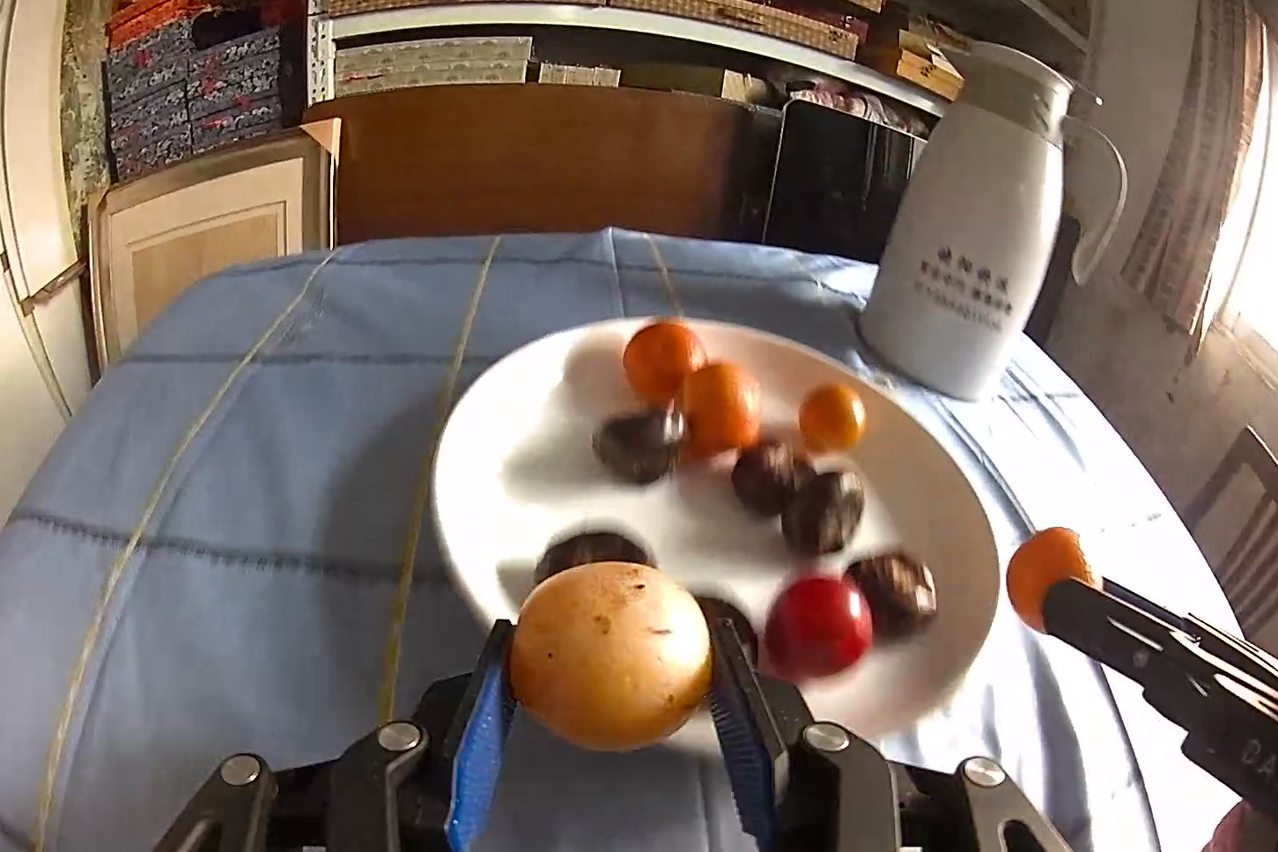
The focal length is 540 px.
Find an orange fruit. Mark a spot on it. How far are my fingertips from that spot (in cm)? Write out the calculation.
Where the fingertips would meet: at (609, 643), depth ≈ 13.1 cm
Orange fruit: at (664, 352), depth ≈ 27.0 cm
Ahead = object depth − fingertip depth = 27.0 − 13.1 = 13.9 cm
Right of the fingertips ≈ 2.8 cm
Down from the fingertips ≈ -11.1 cm
Straight-line distance = √(ahead² + right² + down²) = √(13.9² + 2.8² + (-11.1)²) = 18.0 cm
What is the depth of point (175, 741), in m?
0.139
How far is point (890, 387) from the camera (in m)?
0.369
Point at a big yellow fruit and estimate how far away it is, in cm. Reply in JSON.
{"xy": [610, 647], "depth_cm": 9.9}
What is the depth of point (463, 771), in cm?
7.2
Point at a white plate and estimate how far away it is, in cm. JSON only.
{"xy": [518, 476], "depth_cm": 24.2}
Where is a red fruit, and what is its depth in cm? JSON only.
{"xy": [821, 619], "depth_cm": 16.3}
